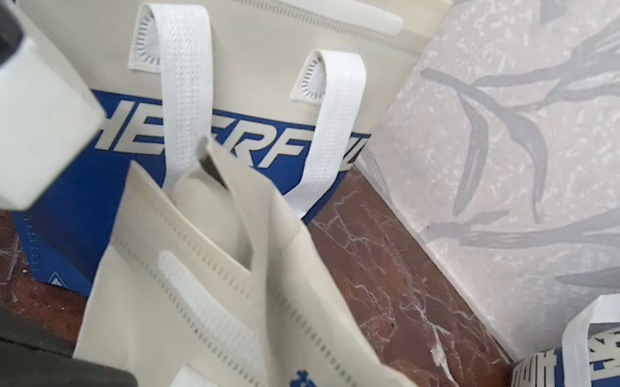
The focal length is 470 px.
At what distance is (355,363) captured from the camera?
11.5 cm

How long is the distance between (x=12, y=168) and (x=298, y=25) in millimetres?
175

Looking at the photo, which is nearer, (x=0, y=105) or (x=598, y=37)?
(x=0, y=105)

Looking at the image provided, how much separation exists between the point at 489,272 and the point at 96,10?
53.7 centimetres

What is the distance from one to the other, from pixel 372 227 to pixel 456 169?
0.127 m

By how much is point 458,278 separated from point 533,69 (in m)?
0.256

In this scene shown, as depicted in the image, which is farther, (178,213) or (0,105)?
(178,213)

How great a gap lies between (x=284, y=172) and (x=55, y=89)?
8.24 inches

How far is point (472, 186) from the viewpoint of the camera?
583 millimetres

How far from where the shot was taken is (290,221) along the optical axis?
0.131 m

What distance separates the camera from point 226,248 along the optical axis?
13.7cm

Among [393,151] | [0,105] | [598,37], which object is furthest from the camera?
[393,151]

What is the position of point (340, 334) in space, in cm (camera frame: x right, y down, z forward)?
(0.8, 3.5, 11.8)

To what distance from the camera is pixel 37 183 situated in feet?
0.296

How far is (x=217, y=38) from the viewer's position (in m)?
0.227

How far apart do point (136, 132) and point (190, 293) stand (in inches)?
5.02

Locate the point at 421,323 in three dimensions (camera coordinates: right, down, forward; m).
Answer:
(0.125, 0.139, 0.518)

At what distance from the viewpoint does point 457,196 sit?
0.598 meters

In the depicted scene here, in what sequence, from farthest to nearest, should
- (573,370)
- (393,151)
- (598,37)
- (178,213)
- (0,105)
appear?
(393,151)
(598,37)
(573,370)
(178,213)
(0,105)

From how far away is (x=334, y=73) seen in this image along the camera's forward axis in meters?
0.243

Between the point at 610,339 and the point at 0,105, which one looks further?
the point at 610,339

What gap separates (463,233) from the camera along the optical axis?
1.981 feet

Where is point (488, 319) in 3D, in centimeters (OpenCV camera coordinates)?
(23.7, 15.9, 61.2)
